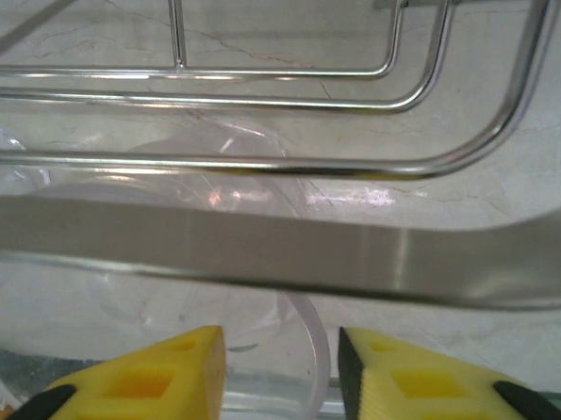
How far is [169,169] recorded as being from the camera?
0.498ft

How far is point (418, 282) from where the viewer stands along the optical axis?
0.167m

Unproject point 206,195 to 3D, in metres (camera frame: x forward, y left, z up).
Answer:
(0.157, 0.031, 0.006)

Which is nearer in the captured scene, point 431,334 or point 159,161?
point 159,161

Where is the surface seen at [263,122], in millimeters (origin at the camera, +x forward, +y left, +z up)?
(144, 7, 34)

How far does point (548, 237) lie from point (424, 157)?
0.208ft

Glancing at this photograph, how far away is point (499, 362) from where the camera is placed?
18.7cm

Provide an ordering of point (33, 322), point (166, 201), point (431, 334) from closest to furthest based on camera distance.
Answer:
1. point (166, 201)
2. point (431, 334)
3. point (33, 322)

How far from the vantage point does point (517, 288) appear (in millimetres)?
163

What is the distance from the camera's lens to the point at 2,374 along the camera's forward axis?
208 mm

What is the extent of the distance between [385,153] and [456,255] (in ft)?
0.190

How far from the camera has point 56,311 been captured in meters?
0.201

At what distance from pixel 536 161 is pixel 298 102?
9.4cm

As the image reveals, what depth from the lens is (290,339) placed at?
0.185m

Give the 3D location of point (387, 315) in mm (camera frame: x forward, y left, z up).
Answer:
(180, -52, -51)

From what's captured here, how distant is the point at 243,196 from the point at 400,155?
0.065 m

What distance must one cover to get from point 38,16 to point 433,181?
163 mm

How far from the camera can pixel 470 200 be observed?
150 mm

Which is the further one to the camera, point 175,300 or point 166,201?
point 175,300

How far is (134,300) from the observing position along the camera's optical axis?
192 millimetres

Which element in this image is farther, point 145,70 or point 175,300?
point 175,300

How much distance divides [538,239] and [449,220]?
0.038 meters

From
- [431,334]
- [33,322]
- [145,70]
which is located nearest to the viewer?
[145,70]
